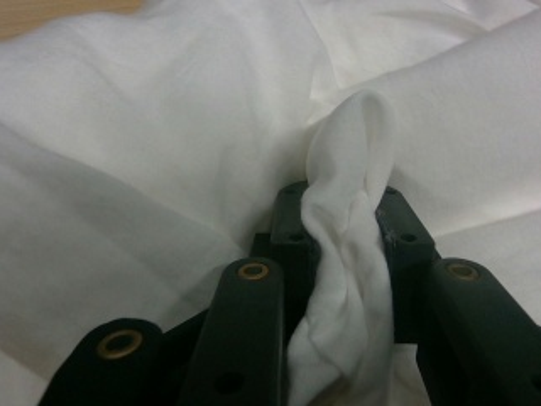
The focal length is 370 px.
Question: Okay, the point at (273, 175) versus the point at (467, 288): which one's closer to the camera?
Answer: The point at (467, 288) is closest.

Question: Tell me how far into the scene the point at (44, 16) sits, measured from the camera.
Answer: Close to 6.3 inches.

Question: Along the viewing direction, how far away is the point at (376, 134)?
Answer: Depth: 4.1 inches.

